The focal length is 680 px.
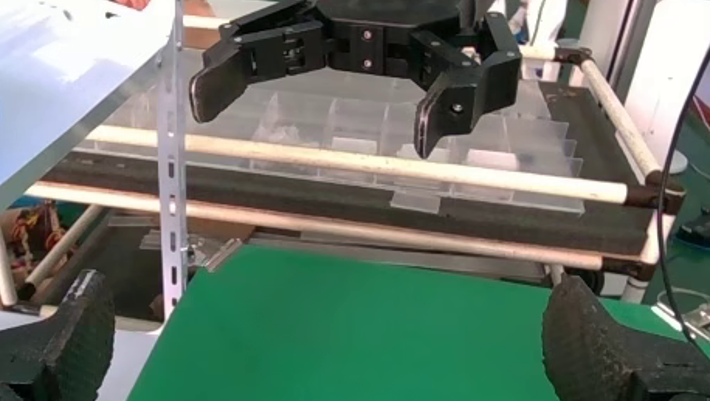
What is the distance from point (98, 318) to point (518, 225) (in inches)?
35.94

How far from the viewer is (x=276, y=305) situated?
29.02 inches

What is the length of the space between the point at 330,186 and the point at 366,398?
46.5 centimetres

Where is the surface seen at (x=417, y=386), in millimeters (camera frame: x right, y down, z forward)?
(60, 182, 654)

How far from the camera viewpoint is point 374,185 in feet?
3.433

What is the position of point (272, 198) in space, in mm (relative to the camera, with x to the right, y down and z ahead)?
(-127, -1, 1014)

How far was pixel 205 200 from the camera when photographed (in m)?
0.995

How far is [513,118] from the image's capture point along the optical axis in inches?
48.69

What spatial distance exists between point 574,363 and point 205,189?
91.4 cm

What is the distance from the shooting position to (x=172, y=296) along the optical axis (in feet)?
2.511

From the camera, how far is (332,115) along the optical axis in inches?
46.23

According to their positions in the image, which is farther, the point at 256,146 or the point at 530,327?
the point at 256,146

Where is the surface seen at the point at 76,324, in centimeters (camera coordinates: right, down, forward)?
(-5.5, 2.4, 12.7)

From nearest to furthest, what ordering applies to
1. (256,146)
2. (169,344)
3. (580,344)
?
(580,344)
(169,344)
(256,146)

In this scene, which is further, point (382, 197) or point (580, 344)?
point (382, 197)

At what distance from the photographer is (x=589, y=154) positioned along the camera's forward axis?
1.130 metres

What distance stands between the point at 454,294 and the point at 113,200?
54.2 cm

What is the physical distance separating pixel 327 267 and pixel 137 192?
36.7cm

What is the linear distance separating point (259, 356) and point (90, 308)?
1.792 ft

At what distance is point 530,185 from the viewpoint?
967 millimetres

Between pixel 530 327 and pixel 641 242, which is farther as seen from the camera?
pixel 641 242

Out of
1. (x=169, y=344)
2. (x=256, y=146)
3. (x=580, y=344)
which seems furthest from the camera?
(x=256, y=146)

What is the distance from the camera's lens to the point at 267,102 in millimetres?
1194
